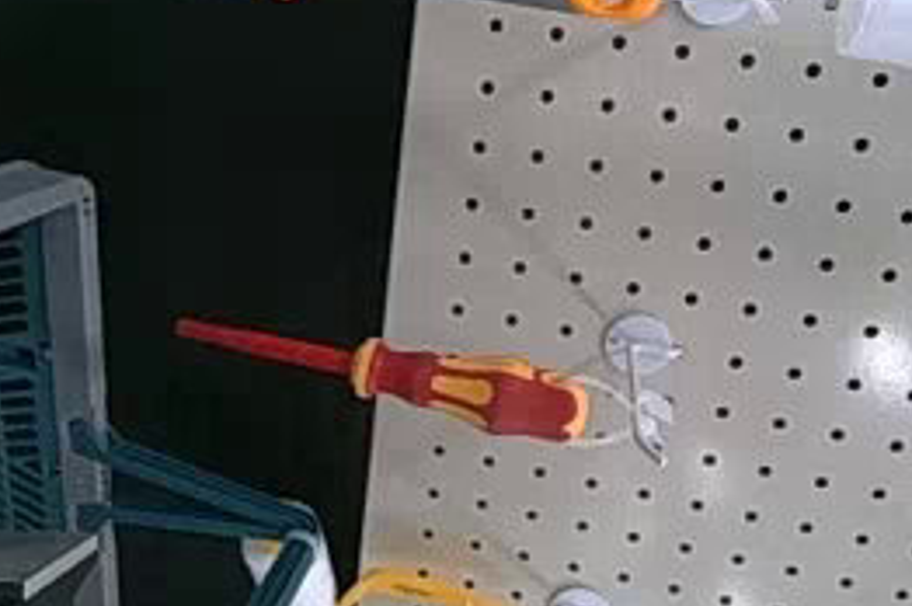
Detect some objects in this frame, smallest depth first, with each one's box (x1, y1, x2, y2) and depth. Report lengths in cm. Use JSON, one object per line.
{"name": "red yellow screwdriver", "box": [178, 320, 588, 442], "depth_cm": 31.1}
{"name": "white hook", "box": [602, 313, 682, 467], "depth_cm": 38.6}

